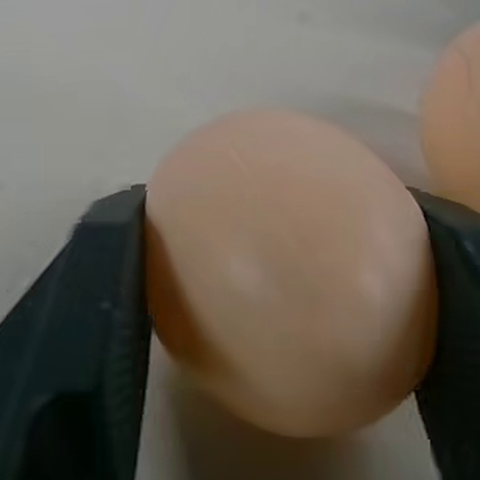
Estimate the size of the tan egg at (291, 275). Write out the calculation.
Real size ≈ 4.4 cm
Edge pixels: (291, 112), (291, 435)
Size in pixels = 435 − 112 = 323 px
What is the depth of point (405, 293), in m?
0.07
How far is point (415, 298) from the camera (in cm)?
7.5
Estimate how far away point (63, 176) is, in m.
0.13
